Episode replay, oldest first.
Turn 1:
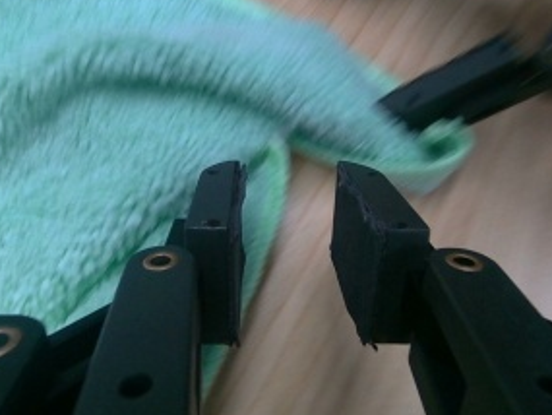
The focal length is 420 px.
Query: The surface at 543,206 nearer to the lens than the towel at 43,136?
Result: no
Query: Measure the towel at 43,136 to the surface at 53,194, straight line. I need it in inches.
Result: 0.7 in
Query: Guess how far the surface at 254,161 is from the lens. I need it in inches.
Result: 4.6 in
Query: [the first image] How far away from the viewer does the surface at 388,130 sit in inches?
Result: 5.0 in
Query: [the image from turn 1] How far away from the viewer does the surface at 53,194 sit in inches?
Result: 4.2 in
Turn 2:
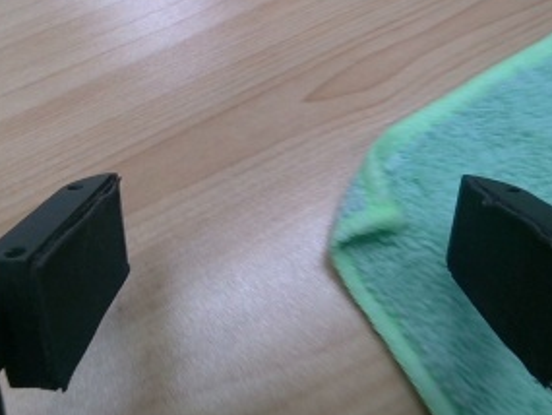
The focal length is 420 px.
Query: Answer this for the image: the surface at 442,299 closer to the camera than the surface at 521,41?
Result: yes
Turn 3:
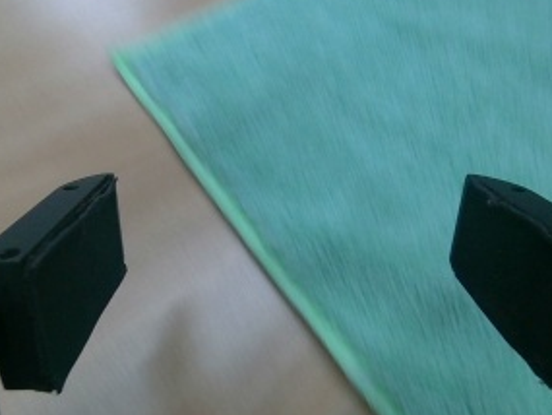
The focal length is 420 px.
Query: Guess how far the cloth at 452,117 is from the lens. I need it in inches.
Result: 6.8 in
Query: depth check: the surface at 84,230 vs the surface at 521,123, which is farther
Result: the surface at 521,123
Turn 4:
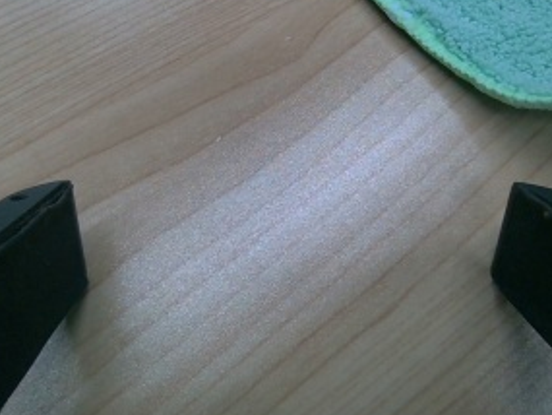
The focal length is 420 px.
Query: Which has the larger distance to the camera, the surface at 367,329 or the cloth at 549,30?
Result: the cloth at 549,30
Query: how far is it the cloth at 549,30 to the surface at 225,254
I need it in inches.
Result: 4.5 in
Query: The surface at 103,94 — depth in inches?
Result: 4.5 in
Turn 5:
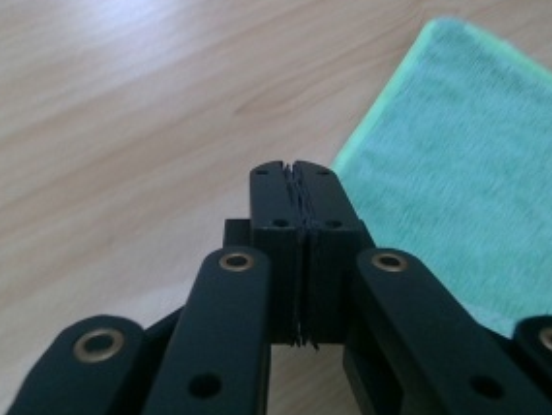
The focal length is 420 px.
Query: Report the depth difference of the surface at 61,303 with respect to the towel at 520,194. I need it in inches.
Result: -1.5 in
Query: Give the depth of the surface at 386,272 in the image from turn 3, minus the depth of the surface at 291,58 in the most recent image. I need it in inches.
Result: -3.4 in
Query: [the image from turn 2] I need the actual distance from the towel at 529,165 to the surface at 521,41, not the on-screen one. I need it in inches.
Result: 2.1 in
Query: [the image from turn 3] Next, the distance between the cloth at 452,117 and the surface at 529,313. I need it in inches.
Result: 4.4 in
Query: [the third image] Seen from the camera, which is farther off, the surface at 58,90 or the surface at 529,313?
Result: the surface at 58,90
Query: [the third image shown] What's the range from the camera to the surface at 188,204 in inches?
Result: 5.9 in
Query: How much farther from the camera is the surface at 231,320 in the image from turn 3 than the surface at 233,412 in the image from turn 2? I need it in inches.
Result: 1.3 in
